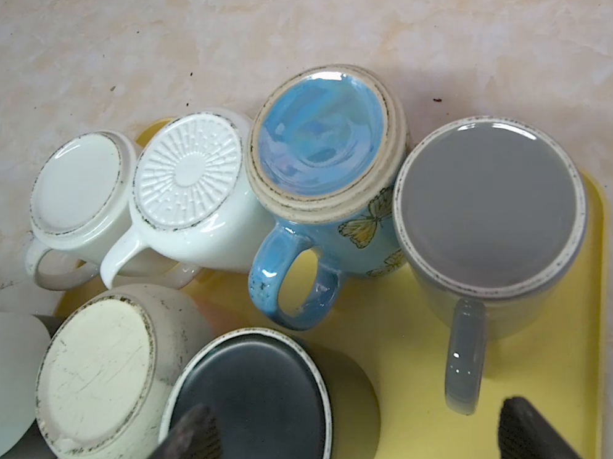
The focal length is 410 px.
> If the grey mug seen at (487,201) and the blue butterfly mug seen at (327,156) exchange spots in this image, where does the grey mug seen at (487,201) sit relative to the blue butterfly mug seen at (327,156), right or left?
left
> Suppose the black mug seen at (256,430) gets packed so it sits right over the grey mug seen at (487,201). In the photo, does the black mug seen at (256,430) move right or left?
right
